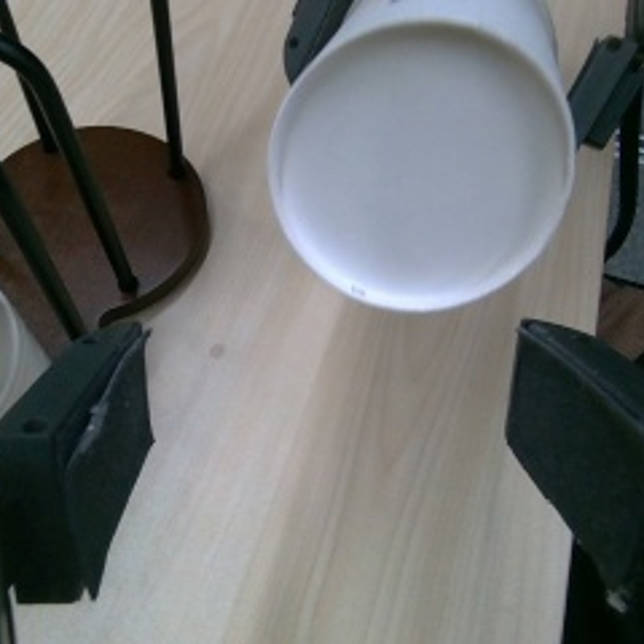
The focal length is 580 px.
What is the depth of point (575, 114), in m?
0.137
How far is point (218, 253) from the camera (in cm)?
26.5
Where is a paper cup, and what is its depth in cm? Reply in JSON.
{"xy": [422, 143], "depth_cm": 10.3}
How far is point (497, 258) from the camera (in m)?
0.109
